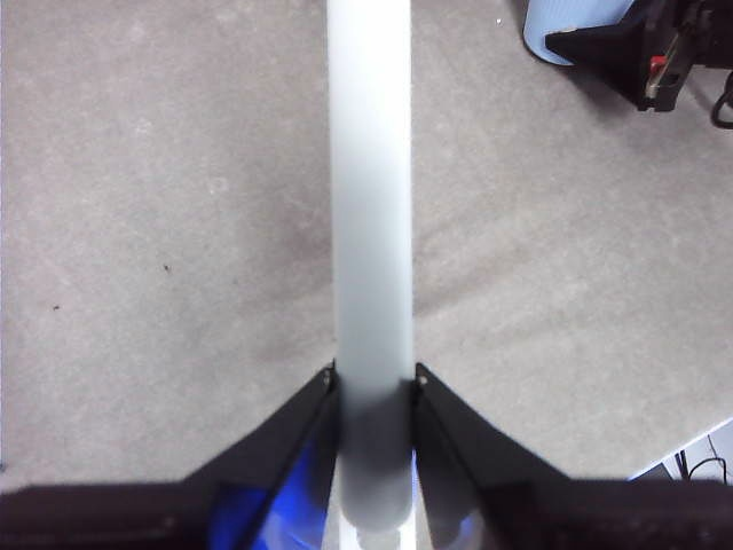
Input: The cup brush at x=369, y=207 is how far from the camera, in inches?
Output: 4.3 in
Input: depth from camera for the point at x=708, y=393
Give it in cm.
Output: 32.7 cm
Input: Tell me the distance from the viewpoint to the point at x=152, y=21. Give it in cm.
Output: 41.1 cm
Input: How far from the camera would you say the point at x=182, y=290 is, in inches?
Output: 13.6 in
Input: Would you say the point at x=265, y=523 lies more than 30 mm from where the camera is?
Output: yes
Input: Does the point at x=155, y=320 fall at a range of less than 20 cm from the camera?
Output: no
